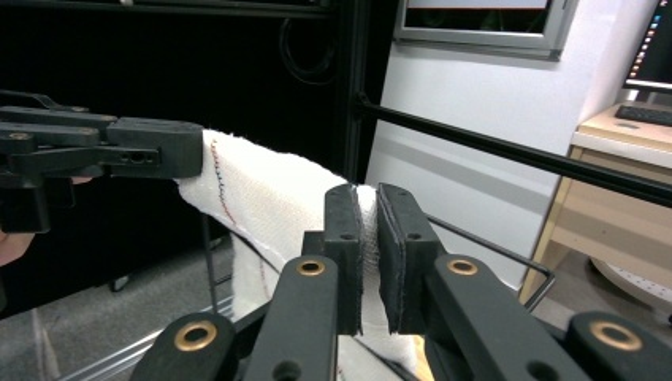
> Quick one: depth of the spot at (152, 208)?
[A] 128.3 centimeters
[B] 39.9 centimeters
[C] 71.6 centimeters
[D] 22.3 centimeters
[A]
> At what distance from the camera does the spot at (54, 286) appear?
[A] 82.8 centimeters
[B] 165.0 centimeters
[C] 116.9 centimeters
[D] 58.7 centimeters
[C]
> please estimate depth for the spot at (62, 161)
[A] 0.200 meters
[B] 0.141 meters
[B]
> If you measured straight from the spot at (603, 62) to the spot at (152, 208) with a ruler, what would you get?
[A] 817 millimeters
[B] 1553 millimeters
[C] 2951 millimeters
[B]
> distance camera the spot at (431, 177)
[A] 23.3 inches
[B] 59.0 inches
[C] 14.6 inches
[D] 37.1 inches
[B]
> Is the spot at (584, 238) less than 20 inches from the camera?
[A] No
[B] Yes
[A]
